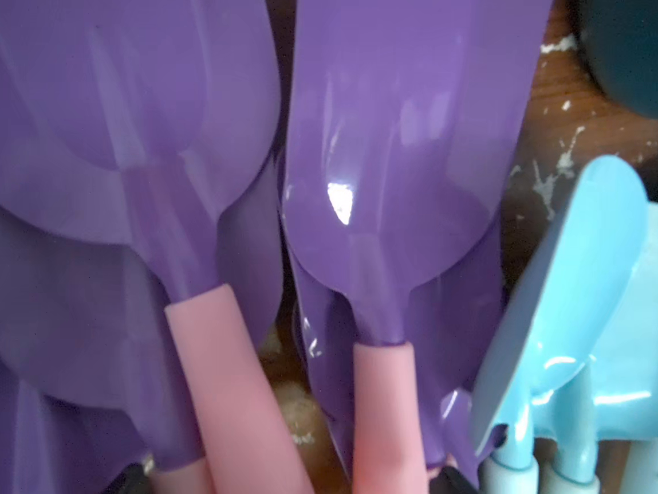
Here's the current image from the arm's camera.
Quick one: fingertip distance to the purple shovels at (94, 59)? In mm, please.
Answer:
100
